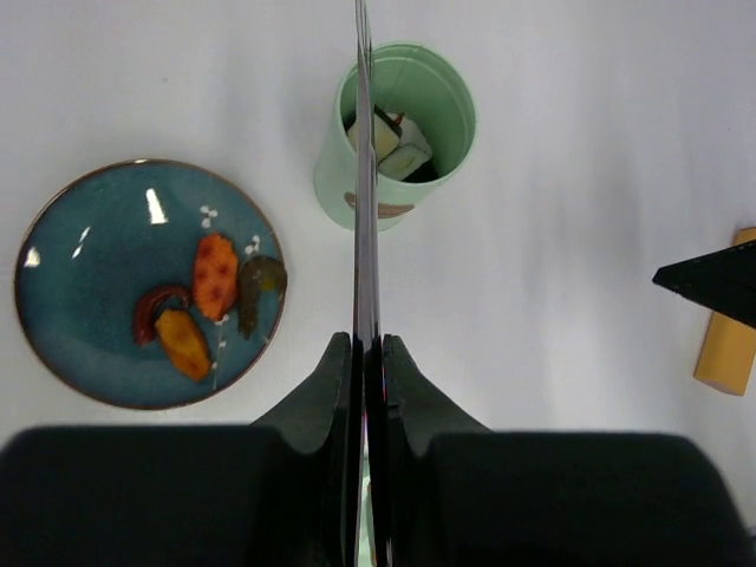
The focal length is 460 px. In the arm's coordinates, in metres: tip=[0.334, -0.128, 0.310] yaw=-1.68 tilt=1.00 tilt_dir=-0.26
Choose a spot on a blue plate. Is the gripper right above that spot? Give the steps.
Blue plate: pixel (119, 235)
Where the gripper would land: (301, 344)
Error right in the picture ≈ -0.162 m
Error up in the picture ≈ 0.092 m
Picture right, in the arm's axes = (cos(yaw), sin(yaw)) = (cos(-1.68), sin(-1.68)) = (-0.109, -0.994)
Picture up, in the arm's axes = (-sin(yaw), cos(yaw)) = (0.994, -0.109)
Move = error right * picture right + error up * picture up = -0.162 * (-0.109, -0.994) + 0.092 * (0.994, -0.109) = (0.109, 0.151) m
Target = tip + move = (0.334, -0.128) + (0.109, 0.151) = (0.443, 0.023) m
Distance to move = sqrt(0.109^2 + 0.151^2) = 0.186 m
Lined up (within 0.02 m)? 0.186 >= 0.02, so no
